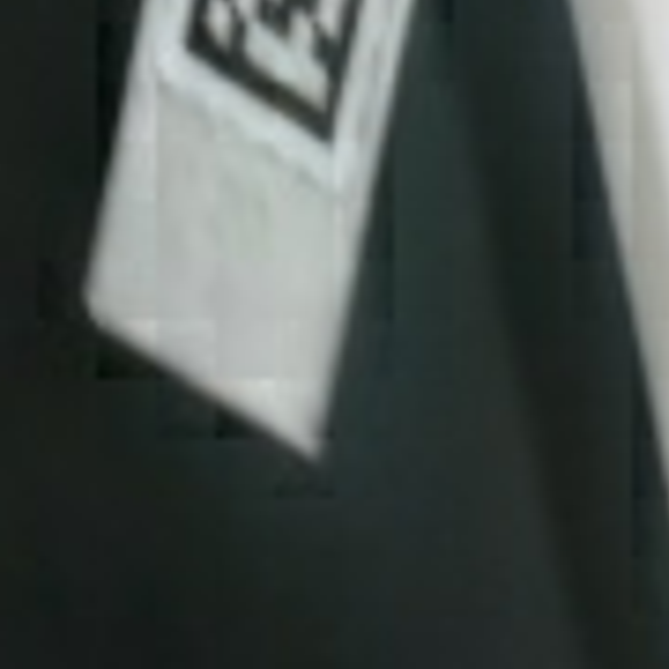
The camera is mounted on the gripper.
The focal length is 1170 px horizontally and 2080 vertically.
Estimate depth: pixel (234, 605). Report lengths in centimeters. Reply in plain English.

Pixel (234, 605) sits 18.1 centimeters from the camera.

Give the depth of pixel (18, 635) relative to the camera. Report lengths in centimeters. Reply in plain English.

The camera is separated from pixel (18, 635) by 17.9 centimeters.

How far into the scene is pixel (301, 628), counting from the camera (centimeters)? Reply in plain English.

The distance from the camera to pixel (301, 628) is 18.3 centimeters.

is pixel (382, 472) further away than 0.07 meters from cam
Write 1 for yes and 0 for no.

1

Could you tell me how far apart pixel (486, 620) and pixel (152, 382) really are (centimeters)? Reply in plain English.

The Euclidean distance from pixel (486, 620) to pixel (152, 382) measures 5.5 centimeters.

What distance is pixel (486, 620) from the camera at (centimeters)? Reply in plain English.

The camera sees pixel (486, 620) at a depth of 18.5 centimeters.

